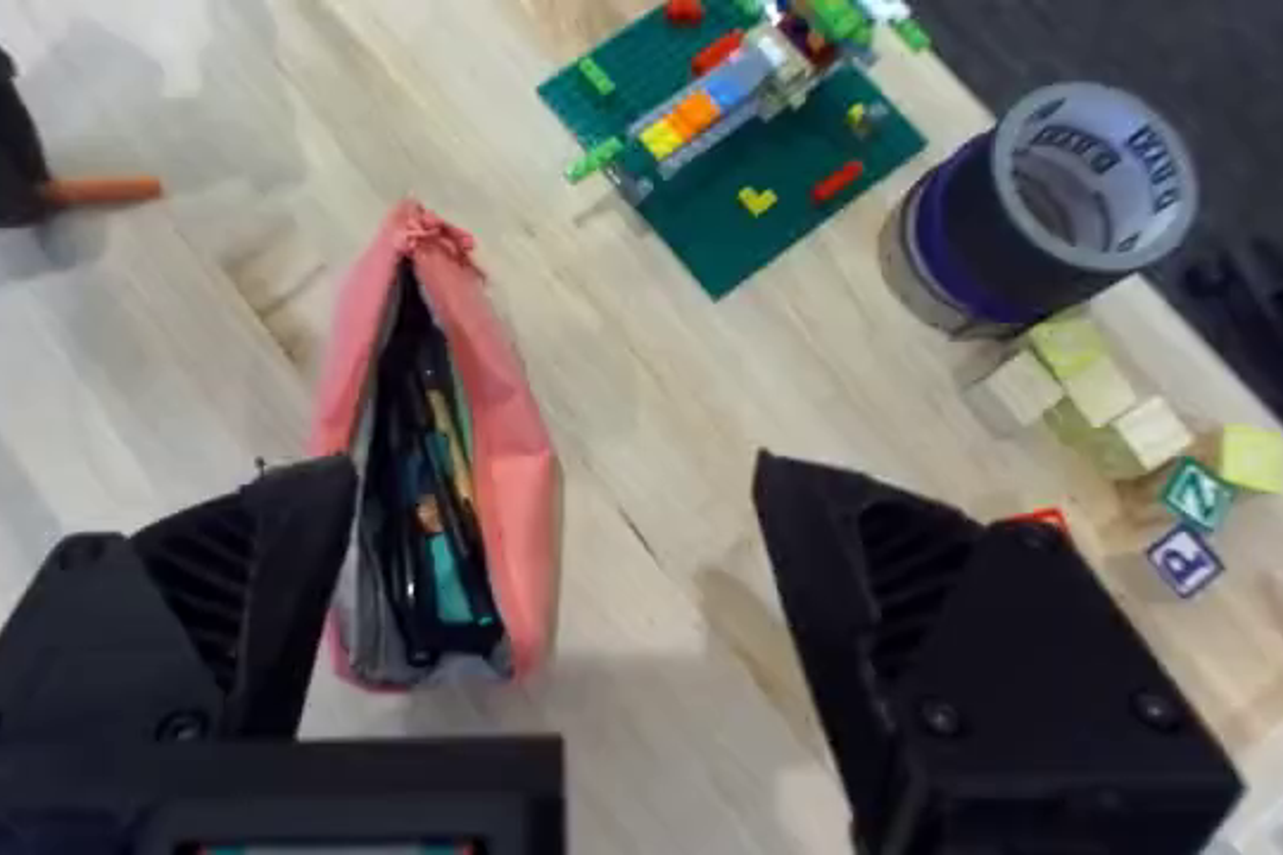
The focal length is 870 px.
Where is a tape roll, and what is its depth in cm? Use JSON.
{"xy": [1058, 203], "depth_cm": 45.2}
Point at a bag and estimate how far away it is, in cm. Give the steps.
Location: (440, 609)
Opposite edges: (415, 202), (452, 669)
Apparent size = sqrt((452 - 415)^2 + (669 - 202)^2) = 468 px
True size ≈ 20.8 cm
Distance = focal length * true size / apparent size = 870 * 20.8 / 468 = 38.7 cm
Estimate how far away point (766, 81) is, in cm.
42.6
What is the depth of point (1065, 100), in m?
0.395
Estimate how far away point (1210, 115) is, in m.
1.494
